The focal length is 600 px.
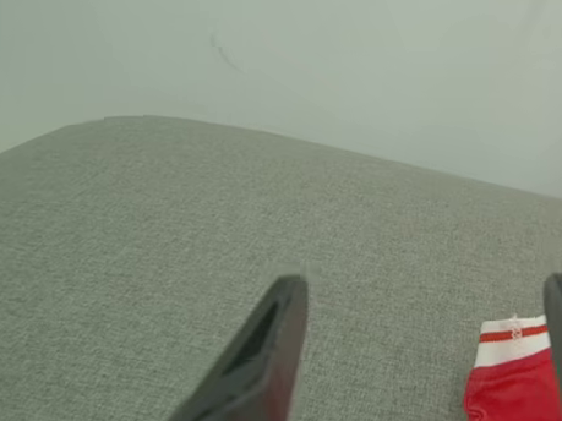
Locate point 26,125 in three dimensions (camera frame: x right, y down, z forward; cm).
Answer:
(-27.1, -9.1, 72.0)

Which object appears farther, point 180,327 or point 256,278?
point 256,278

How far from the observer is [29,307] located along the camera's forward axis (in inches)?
10.74

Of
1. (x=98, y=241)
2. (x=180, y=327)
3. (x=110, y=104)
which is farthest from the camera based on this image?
(x=110, y=104)

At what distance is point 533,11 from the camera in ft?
1.698

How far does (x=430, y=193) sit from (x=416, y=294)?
12.7 centimetres

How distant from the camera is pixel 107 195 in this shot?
366 millimetres

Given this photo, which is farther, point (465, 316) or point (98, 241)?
point (98, 241)

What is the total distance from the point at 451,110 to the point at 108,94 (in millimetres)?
356

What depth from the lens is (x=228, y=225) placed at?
0.334 m

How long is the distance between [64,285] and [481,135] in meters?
0.422

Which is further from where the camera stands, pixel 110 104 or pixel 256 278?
pixel 110 104

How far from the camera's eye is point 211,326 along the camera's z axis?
260mm

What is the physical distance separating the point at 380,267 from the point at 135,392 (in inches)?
5.07

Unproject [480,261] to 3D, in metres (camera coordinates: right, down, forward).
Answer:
(0.107, 0.028, 0.313)

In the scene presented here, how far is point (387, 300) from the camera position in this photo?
276 millimetres

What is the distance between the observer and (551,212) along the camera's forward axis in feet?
1.273

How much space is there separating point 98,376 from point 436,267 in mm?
163

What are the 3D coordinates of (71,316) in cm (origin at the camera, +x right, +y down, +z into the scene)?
(-8.5, 4.4, 26.8)

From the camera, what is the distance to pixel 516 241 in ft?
1.101

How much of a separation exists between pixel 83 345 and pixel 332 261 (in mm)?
117

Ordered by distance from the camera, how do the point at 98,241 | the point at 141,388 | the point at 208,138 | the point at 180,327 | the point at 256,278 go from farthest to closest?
the point at 208,138 > the point at 98,241 > the point at 256,278 > the point at 180,327 > the point at 141,388

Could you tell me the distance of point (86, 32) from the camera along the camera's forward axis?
0.658 m
